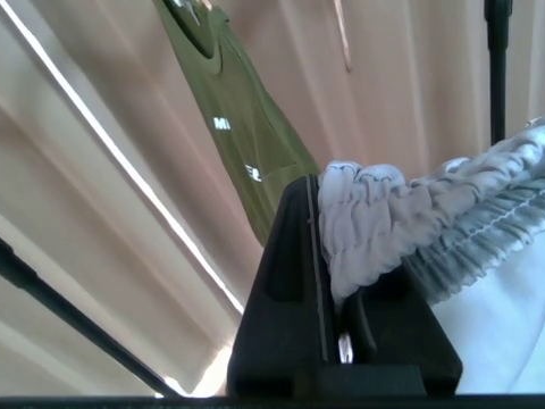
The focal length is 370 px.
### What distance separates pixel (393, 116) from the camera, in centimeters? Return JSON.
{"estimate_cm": 81.5}

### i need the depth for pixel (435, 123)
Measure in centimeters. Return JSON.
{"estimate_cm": 85.1}

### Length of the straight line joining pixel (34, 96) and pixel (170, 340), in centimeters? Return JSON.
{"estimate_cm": 66.3}

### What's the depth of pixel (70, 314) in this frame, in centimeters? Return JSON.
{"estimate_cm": 52.9}

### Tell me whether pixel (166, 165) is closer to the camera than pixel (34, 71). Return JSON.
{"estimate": false}

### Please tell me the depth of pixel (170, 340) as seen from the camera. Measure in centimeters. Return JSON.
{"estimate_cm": 98.5}

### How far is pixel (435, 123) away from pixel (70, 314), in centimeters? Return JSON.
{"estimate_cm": 81.3}

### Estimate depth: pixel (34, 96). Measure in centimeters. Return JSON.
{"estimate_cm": 58.9}

